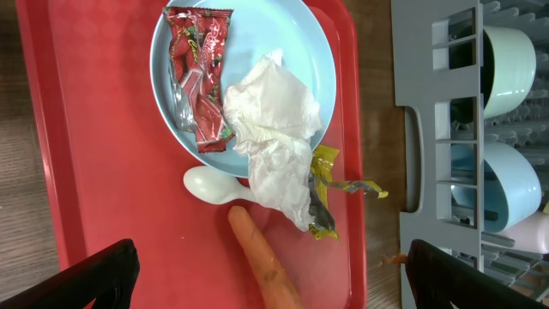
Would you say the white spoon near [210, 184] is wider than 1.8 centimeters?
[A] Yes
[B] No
[A] Yes
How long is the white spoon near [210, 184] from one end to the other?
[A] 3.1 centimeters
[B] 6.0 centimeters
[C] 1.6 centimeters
[B] 6.0 centimeters
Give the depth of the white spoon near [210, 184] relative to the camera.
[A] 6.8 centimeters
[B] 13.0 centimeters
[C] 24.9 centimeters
[C] 24.9 centimeters
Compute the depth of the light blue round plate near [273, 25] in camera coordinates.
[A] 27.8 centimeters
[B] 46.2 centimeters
[A] 27.8 centimeters
